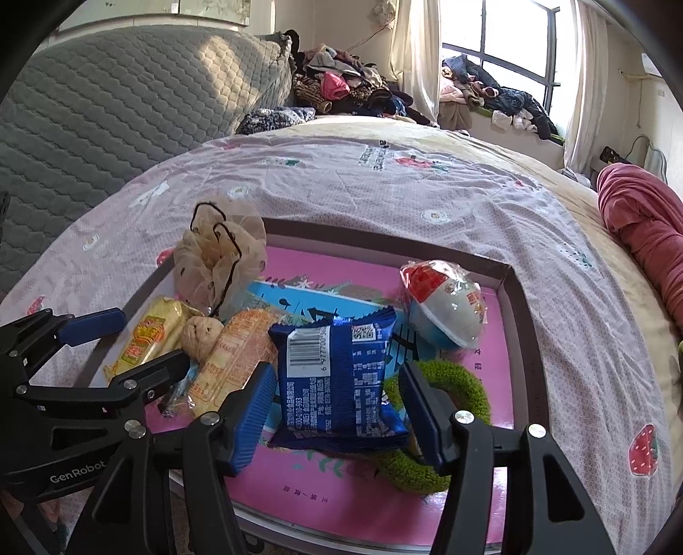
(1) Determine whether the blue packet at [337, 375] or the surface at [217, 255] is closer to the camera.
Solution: blue packet at [337, 375]
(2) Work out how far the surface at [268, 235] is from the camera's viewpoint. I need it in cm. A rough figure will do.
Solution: 25
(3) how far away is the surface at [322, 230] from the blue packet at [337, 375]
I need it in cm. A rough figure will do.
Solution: 15
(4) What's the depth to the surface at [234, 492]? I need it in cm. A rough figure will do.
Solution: 11
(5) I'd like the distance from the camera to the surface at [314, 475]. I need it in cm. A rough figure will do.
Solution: 12
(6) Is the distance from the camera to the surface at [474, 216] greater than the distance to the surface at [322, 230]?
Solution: yes
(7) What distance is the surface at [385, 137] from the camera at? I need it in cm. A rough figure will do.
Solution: 74
